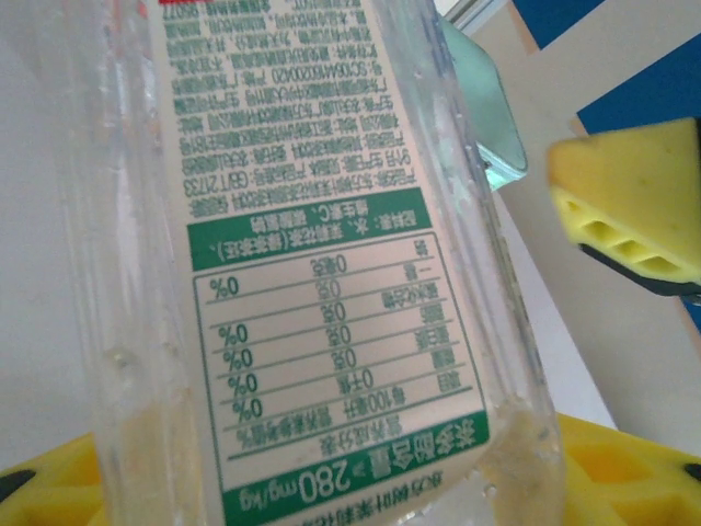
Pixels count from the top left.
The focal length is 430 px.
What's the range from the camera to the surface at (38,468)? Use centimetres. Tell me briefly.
Estimated at 6.5 cm.
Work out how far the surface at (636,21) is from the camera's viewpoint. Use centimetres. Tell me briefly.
Its depth is about 55.4 cm.
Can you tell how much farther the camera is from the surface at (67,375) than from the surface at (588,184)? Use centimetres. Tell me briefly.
By about 6.9 cm.
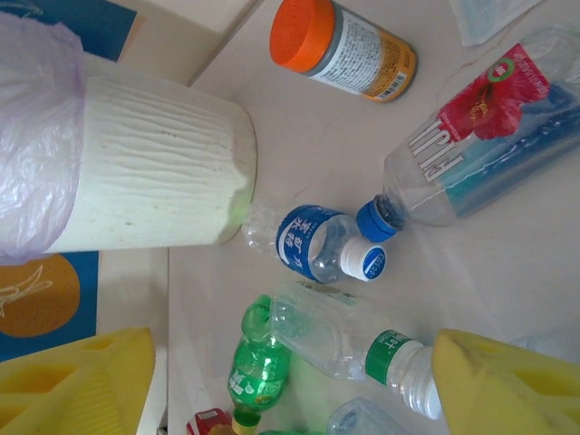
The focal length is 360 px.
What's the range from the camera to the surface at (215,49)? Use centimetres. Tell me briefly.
Estimated at 63.8 cm.
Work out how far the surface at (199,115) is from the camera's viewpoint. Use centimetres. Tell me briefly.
Its depth is about 43.6 cm.
